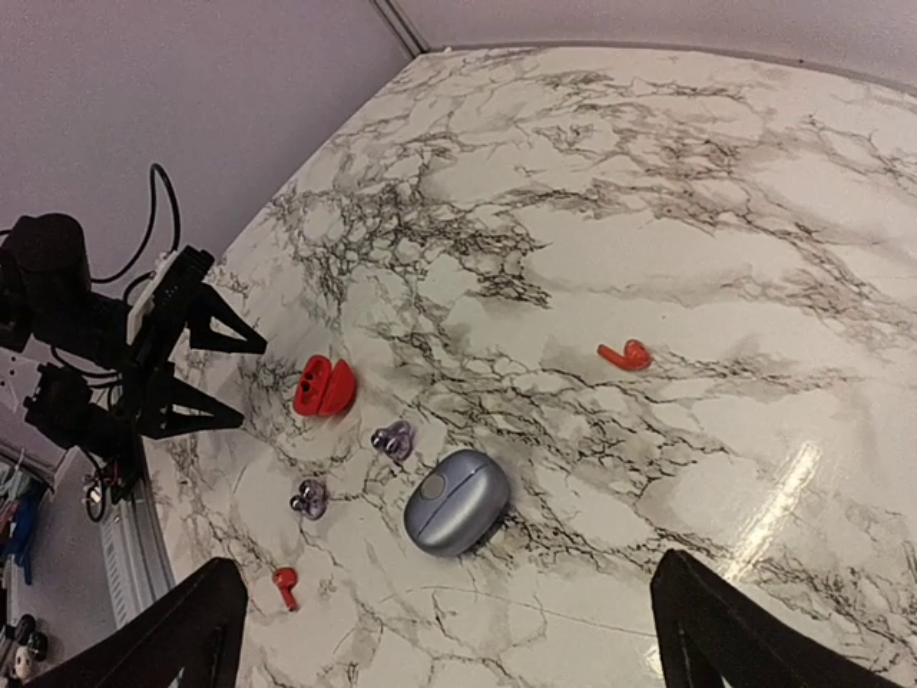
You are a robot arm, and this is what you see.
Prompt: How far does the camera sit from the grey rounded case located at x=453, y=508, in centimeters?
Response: Maybe 24.7 centimeters.

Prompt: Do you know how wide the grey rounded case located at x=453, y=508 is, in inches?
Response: Maybe 2.4 inches.

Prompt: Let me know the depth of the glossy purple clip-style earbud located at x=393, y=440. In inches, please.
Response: Approximately 12.7 inches.

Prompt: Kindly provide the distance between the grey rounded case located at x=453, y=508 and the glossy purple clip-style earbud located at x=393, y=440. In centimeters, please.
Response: My estimate is 8.8 centimeters.

